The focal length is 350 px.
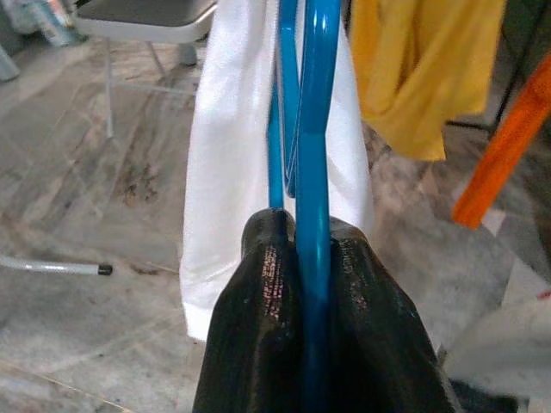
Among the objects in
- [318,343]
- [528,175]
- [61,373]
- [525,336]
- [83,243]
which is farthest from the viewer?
[528,175]

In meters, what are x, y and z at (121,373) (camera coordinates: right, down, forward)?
(-0.318, 0.344, 0.710)

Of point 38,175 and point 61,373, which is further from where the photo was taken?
point 38,175

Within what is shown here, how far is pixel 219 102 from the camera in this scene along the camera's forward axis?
0.161 meters

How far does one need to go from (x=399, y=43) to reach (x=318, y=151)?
28.91 inches

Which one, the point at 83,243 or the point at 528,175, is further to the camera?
the point at 528,175

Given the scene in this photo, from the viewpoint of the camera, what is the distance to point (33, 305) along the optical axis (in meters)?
0.801

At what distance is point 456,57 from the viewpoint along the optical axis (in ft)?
2.201

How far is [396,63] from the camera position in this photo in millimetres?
722

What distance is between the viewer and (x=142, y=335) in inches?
29.78

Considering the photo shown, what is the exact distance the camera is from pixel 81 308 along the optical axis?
2.600 feet

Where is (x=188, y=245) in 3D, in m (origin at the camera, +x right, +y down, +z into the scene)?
(-0.045, 0.020, 0.173)

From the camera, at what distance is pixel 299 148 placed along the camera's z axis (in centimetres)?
7.6

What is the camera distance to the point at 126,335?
755 mm

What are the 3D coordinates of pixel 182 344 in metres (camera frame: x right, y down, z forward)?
(-0.203, 0.298, 0.746)

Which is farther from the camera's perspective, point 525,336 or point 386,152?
point 386,152

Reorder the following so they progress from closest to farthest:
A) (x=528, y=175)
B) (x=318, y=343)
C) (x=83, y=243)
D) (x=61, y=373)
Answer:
(x=318, y=343), (x=61, y=373), (x=83, y=243), (x=528, y=175)

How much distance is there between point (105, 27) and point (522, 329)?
3.360ft

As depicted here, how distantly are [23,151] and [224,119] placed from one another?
4.030ft

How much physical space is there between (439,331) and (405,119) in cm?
48.1

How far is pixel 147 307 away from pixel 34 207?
1.547ft

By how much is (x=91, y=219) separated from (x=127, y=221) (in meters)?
0.099

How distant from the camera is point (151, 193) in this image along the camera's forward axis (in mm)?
989
